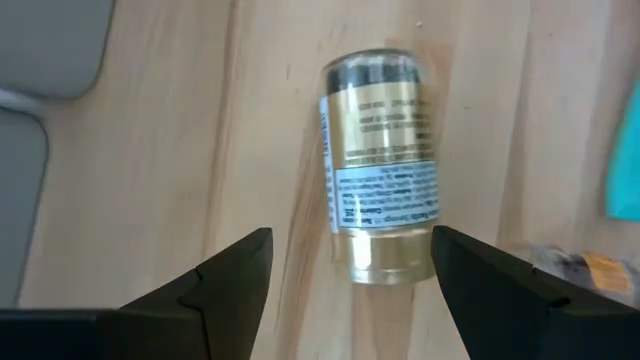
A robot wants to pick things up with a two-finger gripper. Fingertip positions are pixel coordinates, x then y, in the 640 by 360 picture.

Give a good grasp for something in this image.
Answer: [[306, 170], [445, 162]]

